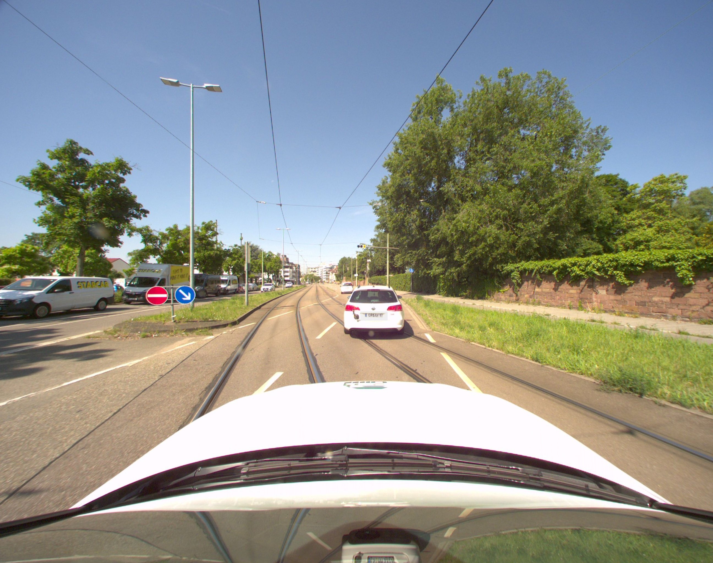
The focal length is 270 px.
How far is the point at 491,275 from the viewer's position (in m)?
19.1

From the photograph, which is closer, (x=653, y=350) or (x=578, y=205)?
(x=653, y=350)

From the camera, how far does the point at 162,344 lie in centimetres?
671

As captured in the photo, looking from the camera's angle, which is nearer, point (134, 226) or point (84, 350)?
point (84, 350)

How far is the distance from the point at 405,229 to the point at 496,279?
359 inches

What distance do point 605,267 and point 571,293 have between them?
2.15 meters

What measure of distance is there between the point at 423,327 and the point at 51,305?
1681cm

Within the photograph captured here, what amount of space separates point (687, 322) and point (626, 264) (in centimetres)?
261

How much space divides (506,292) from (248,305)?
54.4ft

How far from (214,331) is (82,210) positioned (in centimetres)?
1509

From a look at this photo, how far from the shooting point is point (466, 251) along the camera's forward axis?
18.4 m

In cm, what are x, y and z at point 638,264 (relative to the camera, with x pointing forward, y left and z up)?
(1006, -1043, 56)

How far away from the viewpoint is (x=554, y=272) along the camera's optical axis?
14032 millimetres

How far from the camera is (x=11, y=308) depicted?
36.8 feet

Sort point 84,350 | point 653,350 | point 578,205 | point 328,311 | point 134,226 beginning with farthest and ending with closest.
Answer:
point 134,226 > point 578,205 > point 328,311 > point 84,350 > point 653,350

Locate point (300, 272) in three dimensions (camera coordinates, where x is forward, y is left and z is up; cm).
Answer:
(7353, 1682, 206)

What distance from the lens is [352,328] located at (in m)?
6.65

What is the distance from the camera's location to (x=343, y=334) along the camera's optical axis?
7372 mm

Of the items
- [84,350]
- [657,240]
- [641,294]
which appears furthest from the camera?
[657,240]

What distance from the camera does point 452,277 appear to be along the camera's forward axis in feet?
77.6

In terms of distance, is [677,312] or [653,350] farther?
[677,312]

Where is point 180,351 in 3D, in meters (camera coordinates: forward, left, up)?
(6.03, 4.08, -1.60)

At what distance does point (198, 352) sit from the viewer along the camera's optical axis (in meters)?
6.00
